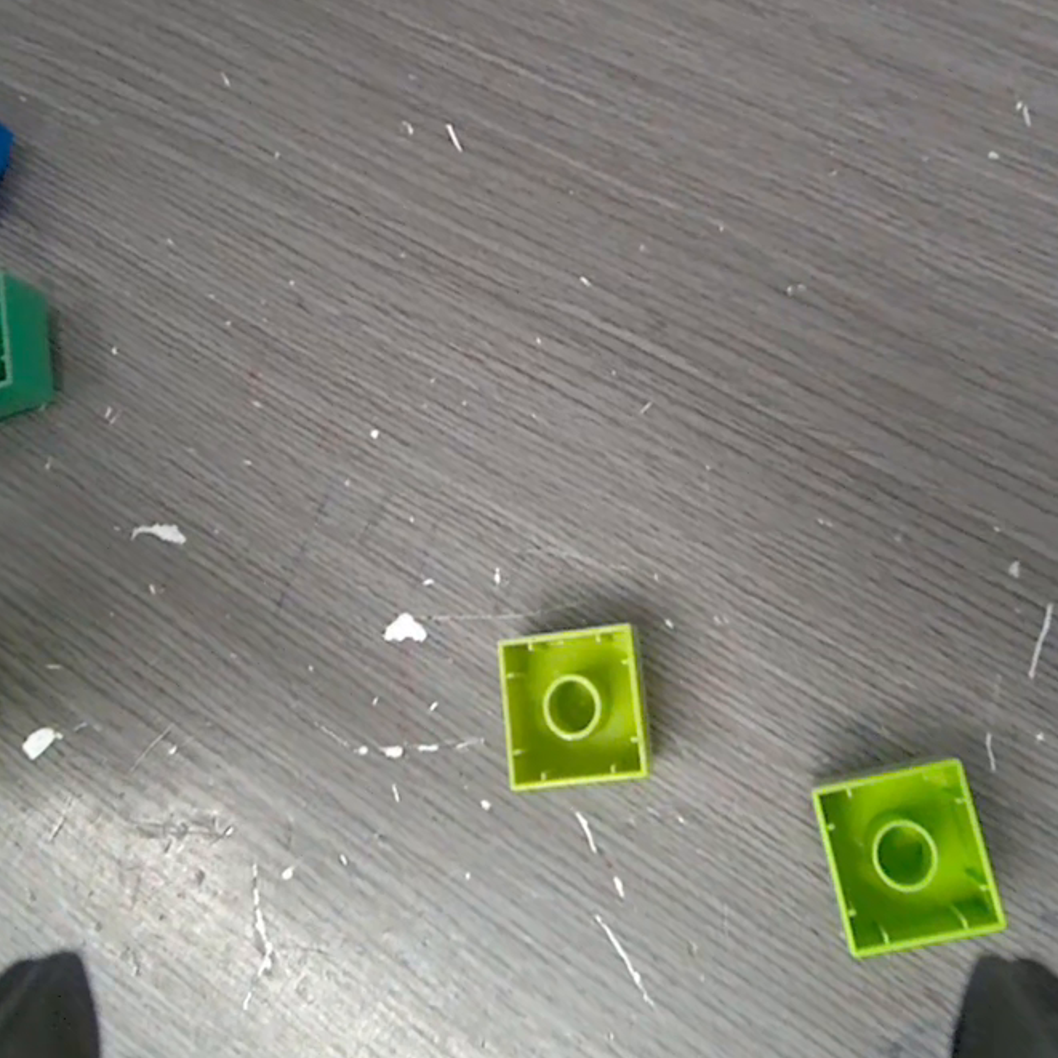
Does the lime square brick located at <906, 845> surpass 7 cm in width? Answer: no
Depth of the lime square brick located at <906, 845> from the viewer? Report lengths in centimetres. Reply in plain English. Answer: About 23.1 cm from the camera.
